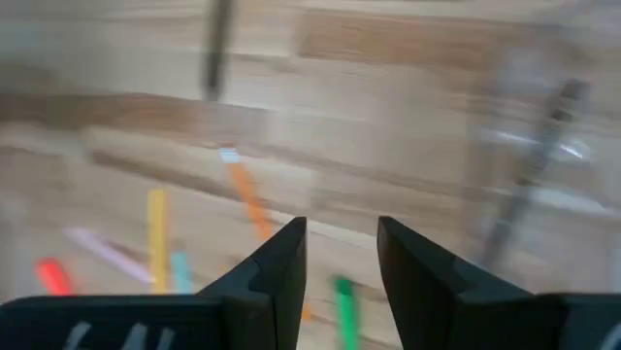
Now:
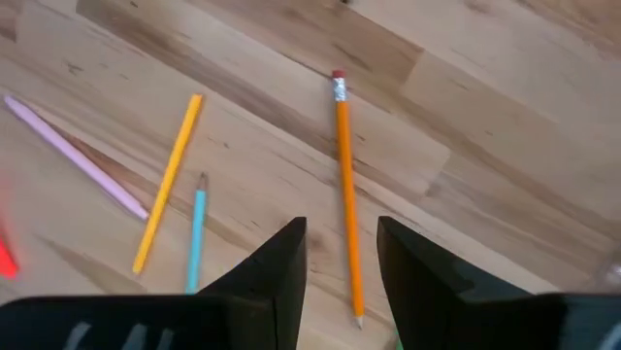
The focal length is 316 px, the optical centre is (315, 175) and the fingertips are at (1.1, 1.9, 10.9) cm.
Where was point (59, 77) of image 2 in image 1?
[96, 207]
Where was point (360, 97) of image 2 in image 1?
[243, 155]
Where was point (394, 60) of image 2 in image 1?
[253, 123]
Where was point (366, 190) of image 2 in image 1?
[275, 219]
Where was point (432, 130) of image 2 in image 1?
[297, 161]
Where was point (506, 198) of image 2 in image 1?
[369, 192]
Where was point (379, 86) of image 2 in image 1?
[250, 143]
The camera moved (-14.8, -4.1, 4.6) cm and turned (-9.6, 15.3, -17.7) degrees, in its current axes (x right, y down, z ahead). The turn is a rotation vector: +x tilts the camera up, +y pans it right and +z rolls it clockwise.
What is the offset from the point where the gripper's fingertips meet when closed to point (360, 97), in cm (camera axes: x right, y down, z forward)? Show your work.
In image 1: (243, 155)
Lens distortion: small
With the camera's turn undone = (243, 155) rotated by (9.6, -15.3, 17.7) degrees = (163, 58)
Parallax in x = 163 − 360 = -197 px
Pixels from centre = 163 − 315 = -152 px
Depth = (focal length × move right − pixels from centre × move ahead) ÷ parallax = (316 × (-14.8) − (-152) × 4.6) ÷ (-197) = (-4676.8 − (-699.2)) ÷ (-197) = -3977.6 ÷ (-197) = 20.2 cm
Right of the camera = (x − centre x) × depth ÷ focal length = (360 − 315) × 20.2 ÷ 316 = 2.9 cm
Down from the camera = (y − centre y) × depth ÷ focal length = (97 − 175) × 20.2 ÷ 316 = -5.0 cm
From the fingertips = (right, down, depth) − fingertips = (2.9, -5.0, 20.2) − (1.1, 1.9, 10.9) = (1.8, -6.9, 9.3) cm
Between the fingers? no
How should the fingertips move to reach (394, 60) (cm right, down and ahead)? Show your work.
In image 1: (253, 123)
Lens distortion: small
With the camera's turn undone = (253, 123) rotated by (9.6, -15.3, 17.7) degrees = (185, 26)
Parallax in x = 185 − 394 = -209 px
Pixels from centre = 185 − 315 = -130 px
Depth = (focal length × move right − pixels from centre × move ahead) ÷ parallax = (316 × (-14.8) − (-130) × 4.6) ÷ (-209) = (-4676.8 − (-598)) ÷ (-209) = -4078.8 ÷ (-209) = 19.5 cm
Right of the camera = (x − centre x) × depth ÷ focal length = (394 − 315) × 19.5 ÷ 316 = 4.9 cm
Down from the camera = (y − centre y) × depth ÷ focal length = (60 − 175) × 19.5 ÷ 316 = -7.1 cm
From the fingertips = (right, down, depth) − fingertips = (4.9, -7.1, 19.5) − (1.1, 1.9, 10.9) = (3.8, -9.0, 8.6) cm
Between the fingers? no
